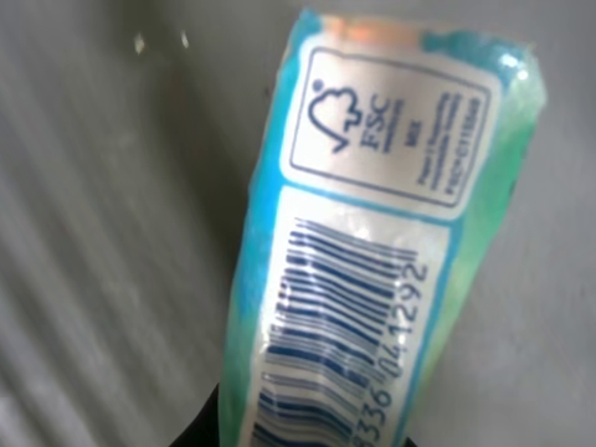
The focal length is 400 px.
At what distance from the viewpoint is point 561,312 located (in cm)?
9.8

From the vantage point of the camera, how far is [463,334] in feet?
0.323

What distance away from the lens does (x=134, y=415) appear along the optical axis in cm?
10.0

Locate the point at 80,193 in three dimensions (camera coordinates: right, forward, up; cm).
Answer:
(-4.8, 8.9, 0.7)

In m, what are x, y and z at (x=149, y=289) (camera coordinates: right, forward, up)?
(-0.035, 0.094, -0.016)

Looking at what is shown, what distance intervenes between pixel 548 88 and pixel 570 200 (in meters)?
0.026

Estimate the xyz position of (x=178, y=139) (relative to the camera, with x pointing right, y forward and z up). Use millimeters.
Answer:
(-26, 88, 18)

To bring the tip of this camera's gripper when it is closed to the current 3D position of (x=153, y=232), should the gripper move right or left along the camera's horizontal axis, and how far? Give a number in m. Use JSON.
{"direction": "left", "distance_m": 0.032}

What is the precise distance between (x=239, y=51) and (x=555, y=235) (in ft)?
0.274

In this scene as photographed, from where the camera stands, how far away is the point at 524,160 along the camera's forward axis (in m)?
0.091

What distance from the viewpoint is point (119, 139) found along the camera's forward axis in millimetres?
87

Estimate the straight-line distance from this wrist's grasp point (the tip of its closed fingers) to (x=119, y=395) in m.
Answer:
0.045

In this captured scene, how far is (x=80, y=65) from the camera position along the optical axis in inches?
3.32

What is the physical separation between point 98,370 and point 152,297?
24 mm

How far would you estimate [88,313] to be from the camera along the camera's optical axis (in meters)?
0.095

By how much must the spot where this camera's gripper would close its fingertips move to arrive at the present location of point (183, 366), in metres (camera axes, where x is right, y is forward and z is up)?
(-0.028, 0.003, -0.001)

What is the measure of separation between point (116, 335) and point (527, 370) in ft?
0.336

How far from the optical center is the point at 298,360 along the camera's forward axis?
0.060 m

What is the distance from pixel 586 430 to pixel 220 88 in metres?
0.126

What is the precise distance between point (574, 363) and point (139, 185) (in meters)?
0.115

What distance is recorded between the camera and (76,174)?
0.291ft
